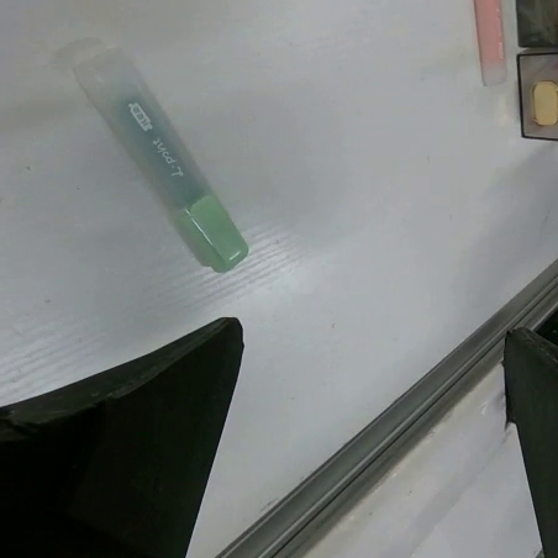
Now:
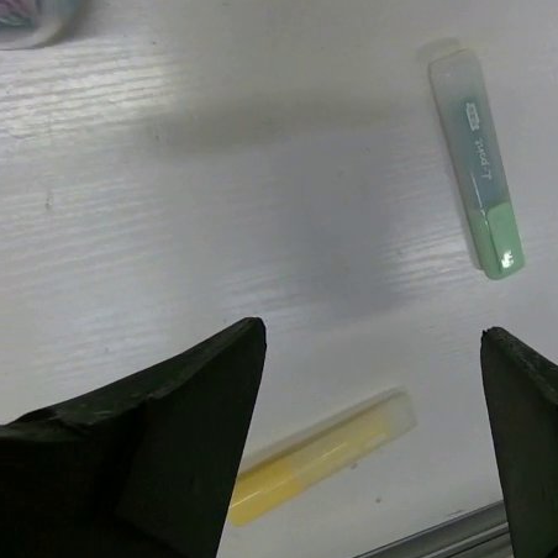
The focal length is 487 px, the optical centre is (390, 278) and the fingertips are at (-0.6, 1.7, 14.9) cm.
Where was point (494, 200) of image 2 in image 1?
[194, 196]
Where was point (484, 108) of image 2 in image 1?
[152, 105]
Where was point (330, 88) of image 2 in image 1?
out of view
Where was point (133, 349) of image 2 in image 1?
out of view
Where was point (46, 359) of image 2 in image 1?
out of view
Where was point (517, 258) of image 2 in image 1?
[240, 248]
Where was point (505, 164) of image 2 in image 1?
[197, 159]
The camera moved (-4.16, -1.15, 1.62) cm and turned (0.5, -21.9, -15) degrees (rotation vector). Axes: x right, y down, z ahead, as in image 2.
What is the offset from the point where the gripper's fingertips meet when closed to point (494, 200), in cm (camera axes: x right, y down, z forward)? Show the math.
Match in image 1: (194, 196)
Lens distortion: small
With the camera's turn undone = (194, 196) rotated by (-0.5, 21.9, 15) degrees = (413, 184)
Parallax in x = 413 - 494 = -81 px
Pixels from centre = 413 - 390 = 23 px
Depth = (focal length * move right - pixels from centre * move ahead) / parallax = (487 * (-4.16) - 23 * 1.62) / (-81) = (-2025.92 - 37.26) / (-81) = -2063.18 / (-81) = 25.5 cm
Right of the camera = (x - centre x) * depth / focal length = (494 - 390) * 25.5 / 487 = 5.4 cm
Down from the camera = (y - centre y) * depth / focal length = (200 - 278) * 25.5 / 487 = -4.1 cm
From the fingertips = (right, down, depth) - fingertips = (5.4, -4.1, 25.5) - (-0.6, 1.7, 14.9) = (6.0, -5.8, 10.6) cm
Between the fingers? no
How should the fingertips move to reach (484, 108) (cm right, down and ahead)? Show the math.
Match in image 1: (152, 105)
Lens distortion: small
With the camera's turn undone = (152, 105) rotated by (-0.5, 21.9, 15) degrees = (399, 96)
Parallax in x = 399 - 484 = -85 px
Pixels from centre = 399 - 390 = 9 px
Depth = (focal length * move right - pixels from centre * move ahead) / parallax = (487 * (-4.16) - 9 * 1.62) / (-85) = (-2025.92 - 14.58) / (-85) = -2040.5 / (-85) = 24.0 cm
Right of the camera = (x - centre x) * depth / focal length = (484 - 390) * 24.0 / 487 = 4.6 cm
Down from the camera = (y - centre y) * depth / focal length = (108 - 278) * 24.0 / 487 = -8.4 cm
From the fingertips = (right, down, depth) - fingertips = (4.6, -8.4, 24.0) - (-0.6, 1.7, 14.9) = (5.2, -10.1, 9.1) cm
Between the fingers? no
